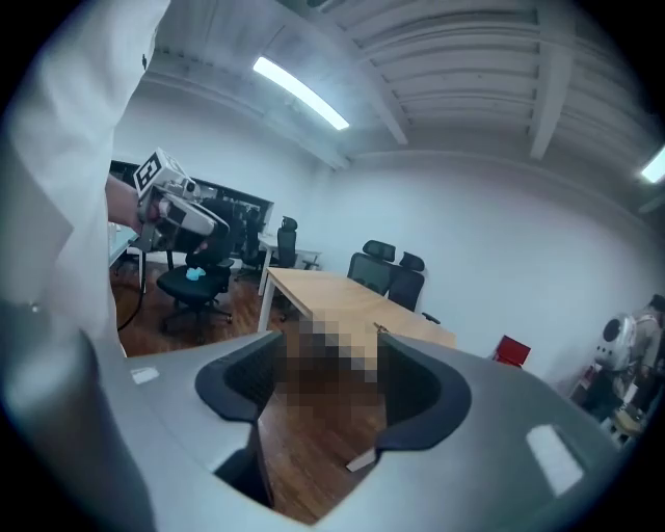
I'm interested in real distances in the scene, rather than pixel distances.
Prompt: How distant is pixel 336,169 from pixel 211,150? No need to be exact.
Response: roughly 1.9 metres

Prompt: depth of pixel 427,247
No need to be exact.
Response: 1.3 metres, roughly.

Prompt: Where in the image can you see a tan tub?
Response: This image doesn't seem to have a tan tub in it.

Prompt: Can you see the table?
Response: Yes.

